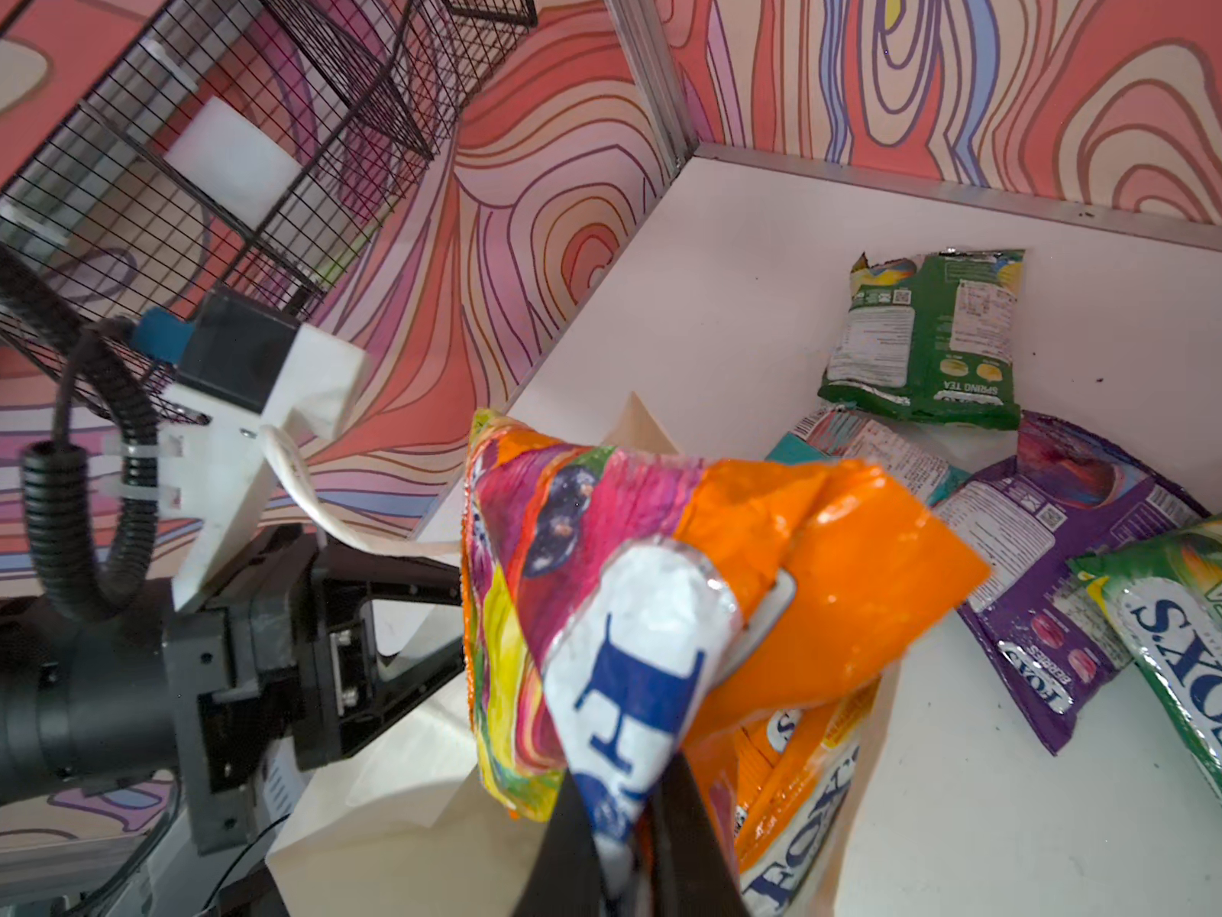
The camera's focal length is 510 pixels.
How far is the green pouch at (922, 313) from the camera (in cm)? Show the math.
True size ~ 13.4 cm
Edge pixels: (918, 422), (925, 254)
Size in the image = sqrt((925 - 918)**2 + (422 - 254)**2) = 168 px
Distance = focal length * true size / size in the image = 510 * 13.4 / 168 = 40.7 cm
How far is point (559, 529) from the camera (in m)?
0.082
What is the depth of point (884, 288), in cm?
42.0
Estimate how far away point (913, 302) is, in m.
0.407
